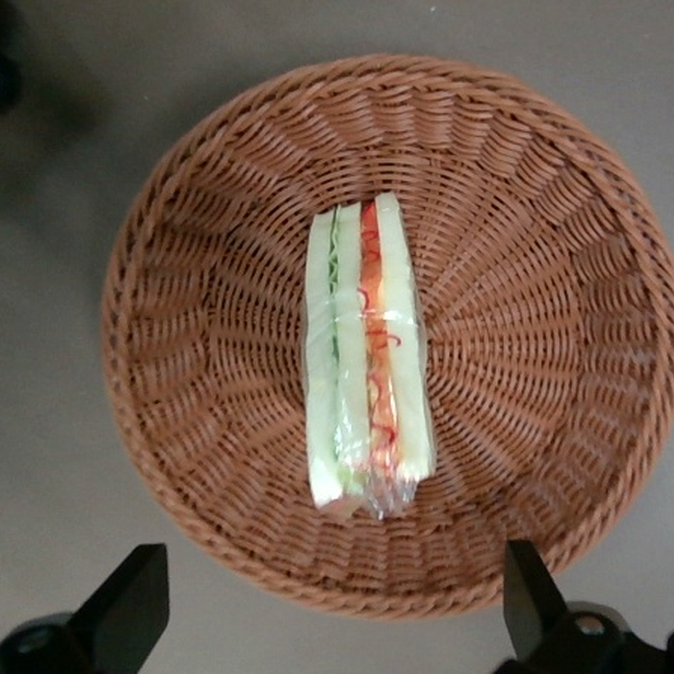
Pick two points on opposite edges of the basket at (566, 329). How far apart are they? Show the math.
Real span ≈ 29.0 cm
Edge pixels: (133, 462), (649, 209)
Span in the image = √((649 - 133)² + (462 - 209)²) = 575 px
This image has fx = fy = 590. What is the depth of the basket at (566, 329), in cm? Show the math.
Distance from the camera = focal length × real span / span in the image = 590 × 29.0 / 575 = 29.8 cm
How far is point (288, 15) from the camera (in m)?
0.311
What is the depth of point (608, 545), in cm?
37.4
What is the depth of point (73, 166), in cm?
32.8
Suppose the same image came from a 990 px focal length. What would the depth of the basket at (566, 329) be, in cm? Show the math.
Distance from the camera = focal length × real span / span in the image = 990 × 29.0 / 575 = 49.9 cm
